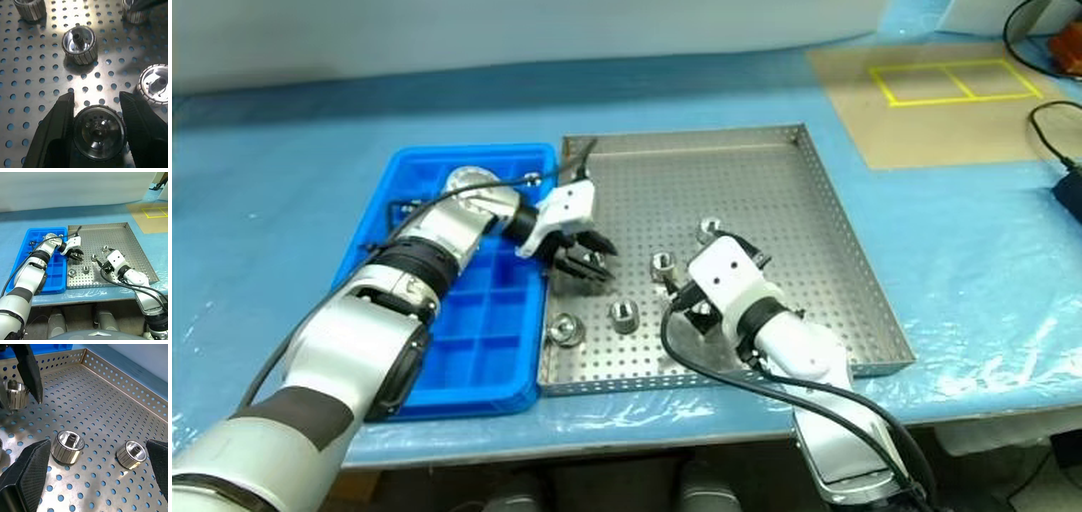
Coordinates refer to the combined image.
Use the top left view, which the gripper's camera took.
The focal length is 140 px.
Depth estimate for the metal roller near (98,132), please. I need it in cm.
Somewhere near 9.6 cm.
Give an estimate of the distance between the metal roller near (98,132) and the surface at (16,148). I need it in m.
I'd say 0.081 m.
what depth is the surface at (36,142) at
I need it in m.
Close to 0.064 m.
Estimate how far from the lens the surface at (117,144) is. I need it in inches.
About 3.8 in.
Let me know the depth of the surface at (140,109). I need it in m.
0.076 m.
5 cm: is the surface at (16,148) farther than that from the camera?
yes
